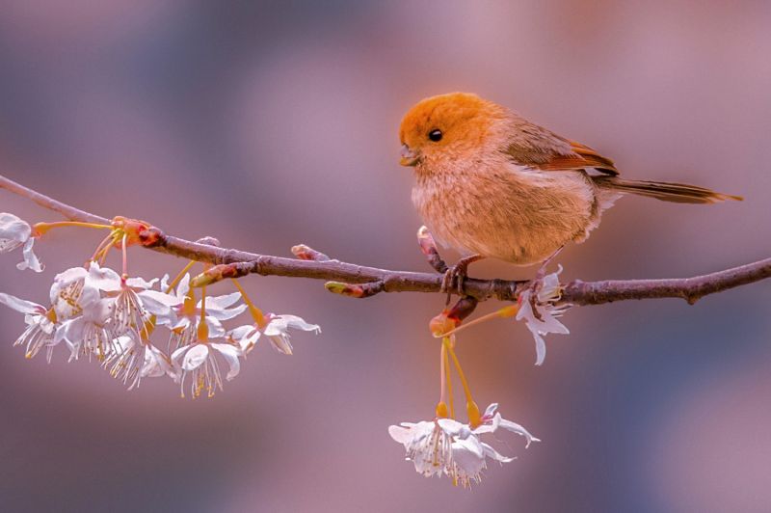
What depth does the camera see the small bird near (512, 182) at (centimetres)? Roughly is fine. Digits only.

38

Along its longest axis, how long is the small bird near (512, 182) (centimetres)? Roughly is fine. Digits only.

11

